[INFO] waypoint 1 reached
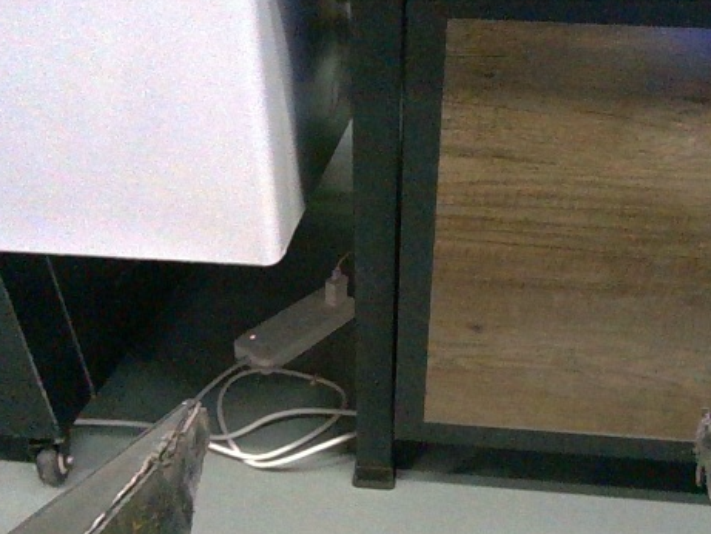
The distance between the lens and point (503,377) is 60 cm.
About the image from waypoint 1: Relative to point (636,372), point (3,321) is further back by 11 cm.
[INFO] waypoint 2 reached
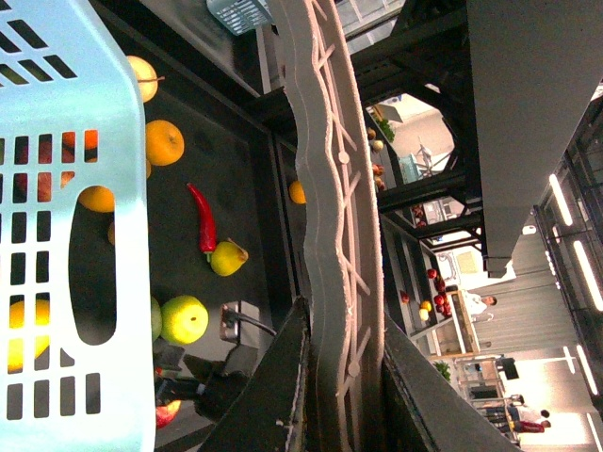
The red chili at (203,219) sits 76 cm from the camera.
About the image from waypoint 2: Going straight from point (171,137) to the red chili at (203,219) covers 17 cm.
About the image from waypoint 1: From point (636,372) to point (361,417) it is 29 cm.
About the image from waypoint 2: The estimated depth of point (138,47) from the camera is 66 cm.
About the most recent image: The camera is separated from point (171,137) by 67 cm.
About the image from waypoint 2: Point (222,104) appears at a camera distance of 87 cm.
